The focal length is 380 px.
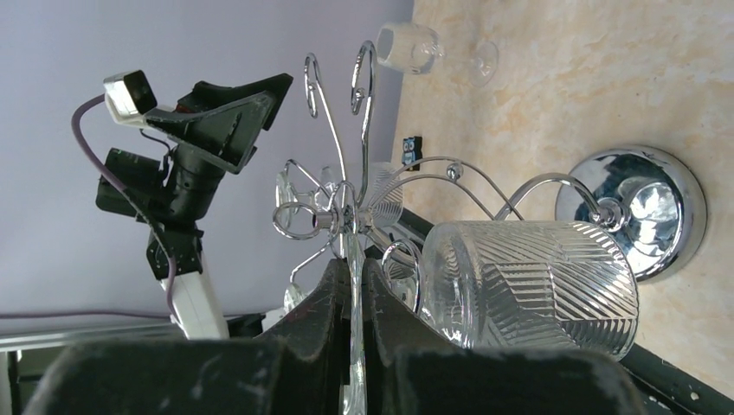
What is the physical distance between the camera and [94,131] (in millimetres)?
695

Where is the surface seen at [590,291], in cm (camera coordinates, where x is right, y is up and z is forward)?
(8.8, -3.2, 14.7)

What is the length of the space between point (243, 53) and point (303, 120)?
18.0cm

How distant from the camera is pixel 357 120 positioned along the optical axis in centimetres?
88.8

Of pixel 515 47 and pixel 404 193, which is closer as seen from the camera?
pixel 515 47

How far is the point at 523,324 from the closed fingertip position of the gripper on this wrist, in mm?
69

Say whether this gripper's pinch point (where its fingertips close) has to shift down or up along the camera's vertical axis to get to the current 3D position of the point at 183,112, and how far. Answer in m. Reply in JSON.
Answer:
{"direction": "up", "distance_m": 0.118}

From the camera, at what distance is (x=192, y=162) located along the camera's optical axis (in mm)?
400

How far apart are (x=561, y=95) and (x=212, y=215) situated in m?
0.698

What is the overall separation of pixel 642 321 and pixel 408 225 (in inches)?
18.81

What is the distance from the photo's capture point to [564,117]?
46.4 cm

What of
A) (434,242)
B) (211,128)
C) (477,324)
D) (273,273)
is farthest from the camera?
(273,273)

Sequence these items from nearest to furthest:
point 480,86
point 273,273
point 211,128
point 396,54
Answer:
1. point 211,128
2. point 396,54
3. point 480,86
4. point 273,273

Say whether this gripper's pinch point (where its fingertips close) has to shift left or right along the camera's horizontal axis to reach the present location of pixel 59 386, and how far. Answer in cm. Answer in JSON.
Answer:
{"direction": "left", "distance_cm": 2.2}

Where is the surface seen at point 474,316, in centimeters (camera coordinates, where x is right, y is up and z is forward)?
(4.2, -4.2, 14.7)

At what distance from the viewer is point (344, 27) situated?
81.3 centimetres

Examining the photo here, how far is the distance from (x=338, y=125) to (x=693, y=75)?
651 millimetres

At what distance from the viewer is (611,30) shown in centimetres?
41.1

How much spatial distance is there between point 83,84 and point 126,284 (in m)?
0.406

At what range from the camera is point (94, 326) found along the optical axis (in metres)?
0.782

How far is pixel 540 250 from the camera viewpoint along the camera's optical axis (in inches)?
6.14

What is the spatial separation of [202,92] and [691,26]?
0.506m

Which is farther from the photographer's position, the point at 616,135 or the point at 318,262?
the point at 318,262

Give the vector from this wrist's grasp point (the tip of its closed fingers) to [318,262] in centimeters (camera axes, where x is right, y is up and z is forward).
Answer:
(-11.9, -11.3, 80.5)

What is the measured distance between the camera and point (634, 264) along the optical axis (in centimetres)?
36.8

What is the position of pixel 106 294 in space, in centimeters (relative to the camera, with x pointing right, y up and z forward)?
(-55.1, -17.8, 78.0)

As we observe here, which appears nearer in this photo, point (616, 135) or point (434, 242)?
point (434, 242)
